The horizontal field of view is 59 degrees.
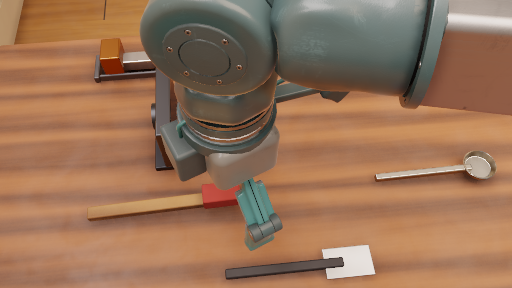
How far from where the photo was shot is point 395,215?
0.493 meters

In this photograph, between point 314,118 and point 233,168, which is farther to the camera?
point 314,118

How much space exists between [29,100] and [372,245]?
1.456 ft

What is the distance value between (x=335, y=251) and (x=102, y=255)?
0.784ft

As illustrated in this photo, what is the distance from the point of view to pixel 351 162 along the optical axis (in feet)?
1.725

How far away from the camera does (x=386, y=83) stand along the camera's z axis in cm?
21.2

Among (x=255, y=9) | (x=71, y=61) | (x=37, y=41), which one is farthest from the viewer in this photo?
(x=37, y=41)

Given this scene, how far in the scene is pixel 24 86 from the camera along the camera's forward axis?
57.8 centimetres

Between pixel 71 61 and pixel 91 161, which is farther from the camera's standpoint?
pixel 71 61

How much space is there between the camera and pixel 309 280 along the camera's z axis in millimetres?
456

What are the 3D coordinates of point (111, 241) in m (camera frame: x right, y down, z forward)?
(-0.151, 0.102, 0.475)

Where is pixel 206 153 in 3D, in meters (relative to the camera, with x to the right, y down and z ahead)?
(-0.033, 0.006, 0.306)

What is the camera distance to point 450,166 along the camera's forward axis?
0.512 metres

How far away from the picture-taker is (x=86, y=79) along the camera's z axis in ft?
1.919

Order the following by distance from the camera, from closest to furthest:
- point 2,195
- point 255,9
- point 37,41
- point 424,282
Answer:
point 255,9, point 424,282, point 2,195, point 37,41

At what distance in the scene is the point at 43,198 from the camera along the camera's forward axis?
19.66 inches

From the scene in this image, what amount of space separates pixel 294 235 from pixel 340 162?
105 mm

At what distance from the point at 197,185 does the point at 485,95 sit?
0.348 metres

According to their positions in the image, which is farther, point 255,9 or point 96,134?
point 96,134

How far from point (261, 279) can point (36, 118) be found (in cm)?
33.4

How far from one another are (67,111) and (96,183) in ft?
0.365

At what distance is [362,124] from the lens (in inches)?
21.77

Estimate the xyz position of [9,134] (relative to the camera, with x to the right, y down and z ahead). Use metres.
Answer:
(-0.293, -0.011, 0.541)
